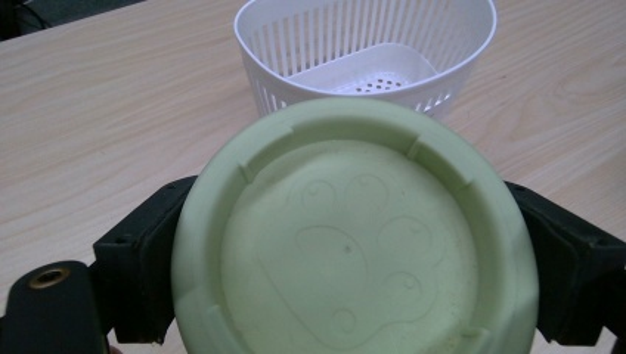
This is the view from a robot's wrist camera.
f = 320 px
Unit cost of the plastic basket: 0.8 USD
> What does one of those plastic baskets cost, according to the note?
0.8 USD
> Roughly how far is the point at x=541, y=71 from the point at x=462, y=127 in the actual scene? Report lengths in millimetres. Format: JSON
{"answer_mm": 119}
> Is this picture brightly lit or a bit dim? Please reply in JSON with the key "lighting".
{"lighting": "a bit dim"}
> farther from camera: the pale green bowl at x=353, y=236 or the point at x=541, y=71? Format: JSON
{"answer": "point at x=541, y=71"}
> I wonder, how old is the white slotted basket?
Can't tell from the photo
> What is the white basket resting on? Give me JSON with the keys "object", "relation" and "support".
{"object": "white basket", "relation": "on", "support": "wooden table"}
